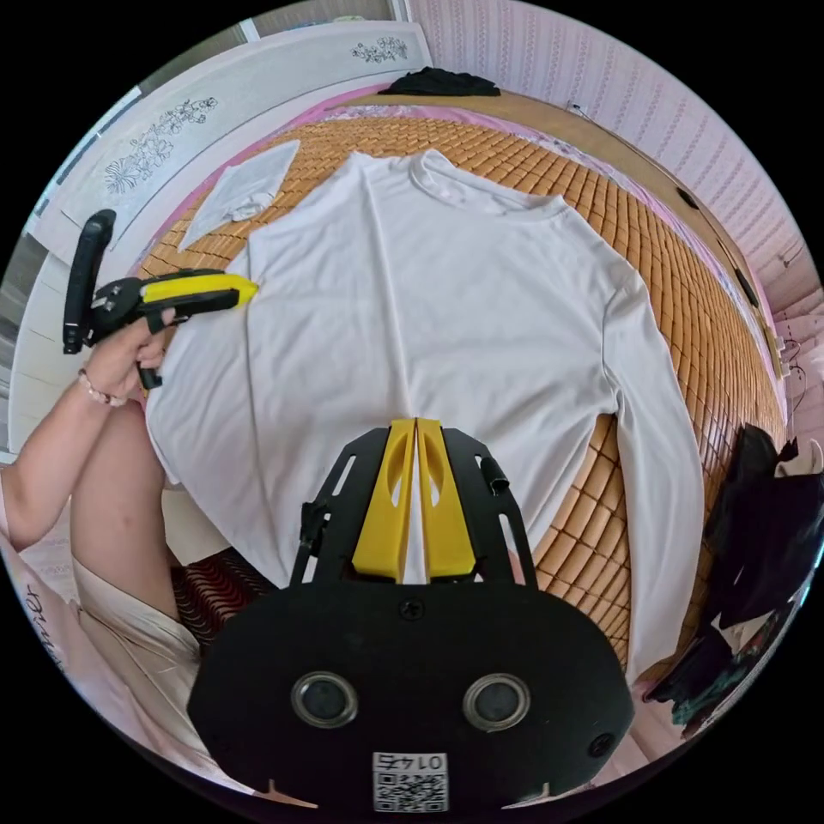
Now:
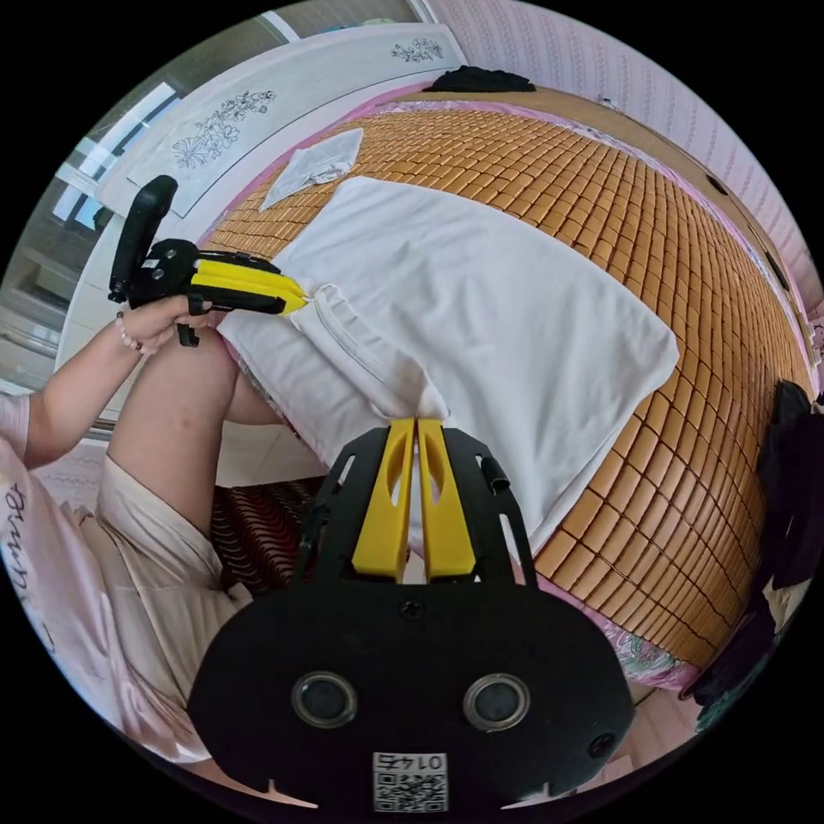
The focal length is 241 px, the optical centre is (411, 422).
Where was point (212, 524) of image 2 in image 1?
[177, 606]
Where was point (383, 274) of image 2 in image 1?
[285, 383]
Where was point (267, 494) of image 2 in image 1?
[218, 562]
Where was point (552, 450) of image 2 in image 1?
hidden
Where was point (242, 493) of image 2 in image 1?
[195, 567]
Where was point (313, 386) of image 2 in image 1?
[234, 514]
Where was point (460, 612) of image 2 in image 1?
on the gripper
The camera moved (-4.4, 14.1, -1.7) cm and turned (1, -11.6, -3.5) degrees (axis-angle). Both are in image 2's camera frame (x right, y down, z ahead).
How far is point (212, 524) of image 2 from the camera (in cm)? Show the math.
In image 1: (177, 606)
Lens distortion: too large to triangulate
Depth by eye ≈ 33.9 cm
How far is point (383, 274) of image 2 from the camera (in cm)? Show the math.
In image 1: (285, 383)
Lens distortion: too large to triangulate
Depth by eye ≈ 26.7 cm
